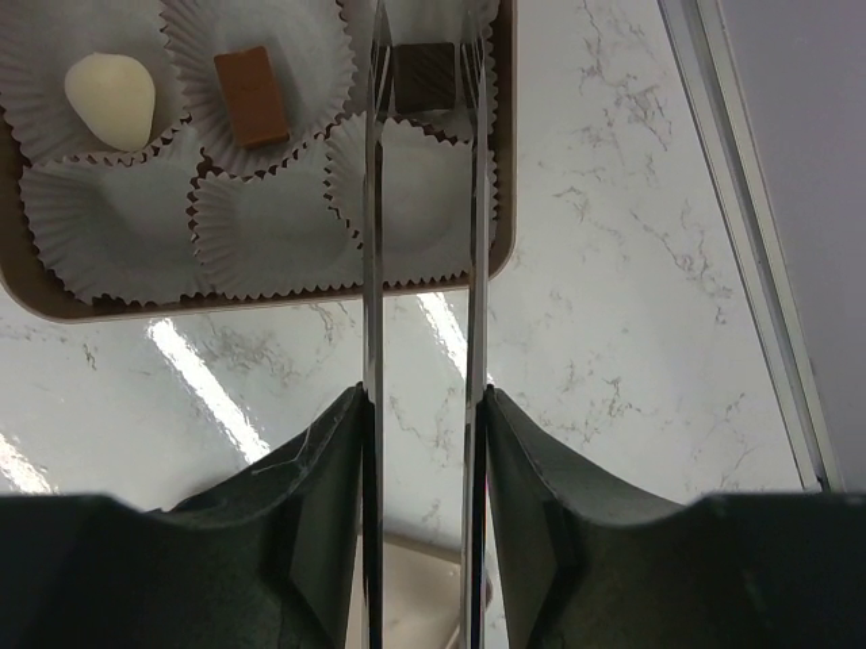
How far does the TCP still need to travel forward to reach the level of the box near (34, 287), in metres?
Close to 0.053 metres.

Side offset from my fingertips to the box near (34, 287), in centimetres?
14.1 centimetres to the left, roughly.

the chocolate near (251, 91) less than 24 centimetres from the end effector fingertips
yes

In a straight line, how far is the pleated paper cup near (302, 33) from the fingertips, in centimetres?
roughly 15.5 centimetres

